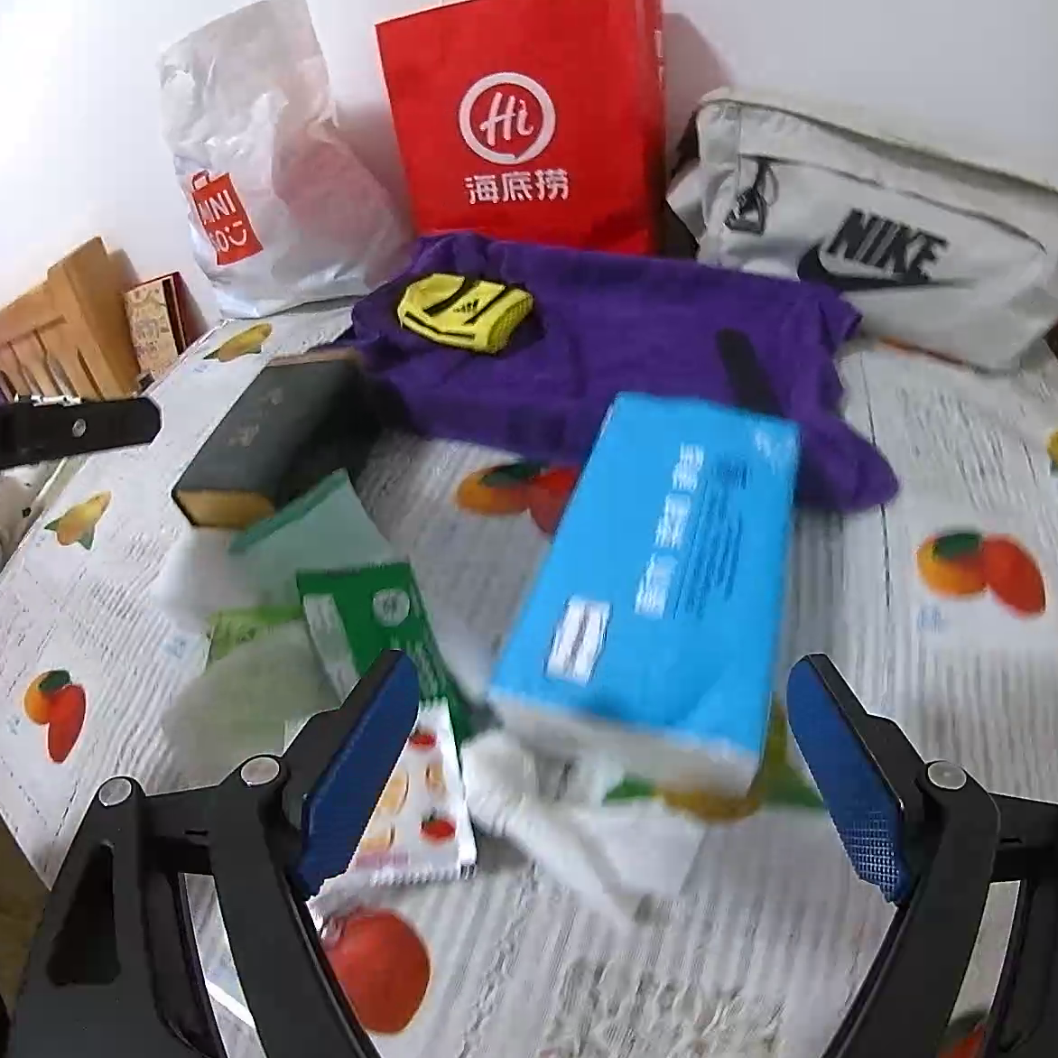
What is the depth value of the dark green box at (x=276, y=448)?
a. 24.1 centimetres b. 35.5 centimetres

a.

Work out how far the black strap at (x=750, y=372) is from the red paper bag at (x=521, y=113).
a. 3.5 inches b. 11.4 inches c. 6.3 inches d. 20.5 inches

b.

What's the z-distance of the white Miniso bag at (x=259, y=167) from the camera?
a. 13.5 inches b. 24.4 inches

a.

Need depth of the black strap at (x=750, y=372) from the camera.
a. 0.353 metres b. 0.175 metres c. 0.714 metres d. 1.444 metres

a.

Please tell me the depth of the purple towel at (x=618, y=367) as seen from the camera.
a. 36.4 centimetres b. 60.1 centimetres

a.

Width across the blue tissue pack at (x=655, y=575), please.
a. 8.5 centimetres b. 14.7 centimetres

a.

